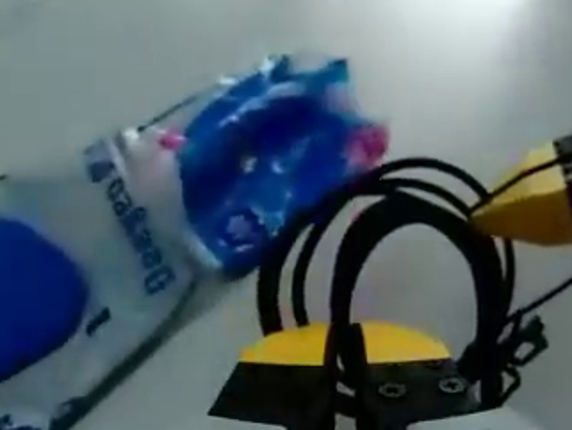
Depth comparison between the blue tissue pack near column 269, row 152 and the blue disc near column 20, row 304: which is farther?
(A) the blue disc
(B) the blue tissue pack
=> (B)
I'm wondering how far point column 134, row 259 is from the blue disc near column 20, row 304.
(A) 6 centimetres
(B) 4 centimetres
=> (A)
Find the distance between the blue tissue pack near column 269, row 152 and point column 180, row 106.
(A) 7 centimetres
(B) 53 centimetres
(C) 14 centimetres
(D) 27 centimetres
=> (A)
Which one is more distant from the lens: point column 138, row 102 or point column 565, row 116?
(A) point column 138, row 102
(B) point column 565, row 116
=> (B)
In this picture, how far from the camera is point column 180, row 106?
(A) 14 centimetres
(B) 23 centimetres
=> (B)
